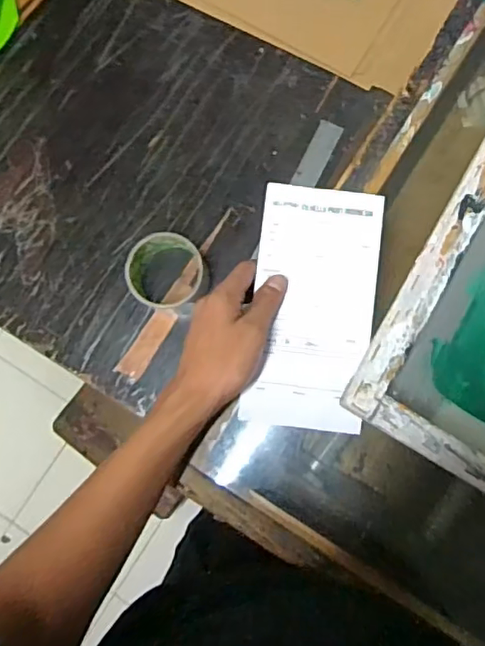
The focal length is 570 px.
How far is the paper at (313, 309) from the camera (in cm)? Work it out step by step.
Edges: (326, 188), (298, 428)
True size ~ 21.3 cm
Apparent size = sqrt((326 - 298)**2 + (428 - 188)**2) = 242 px
Depth = focal length * true size / apparent size = 570 * 21.3 / 242 = 50.2 cm
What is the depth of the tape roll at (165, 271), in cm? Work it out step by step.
Edges: (123, 271), (206, 271)
True size ~ 9.4 cm
Apparent size = 206 - 123 = 83 px
Depth = focal length * true size / apparent size = 570 * 9.4 / 83 = 64.6 cm
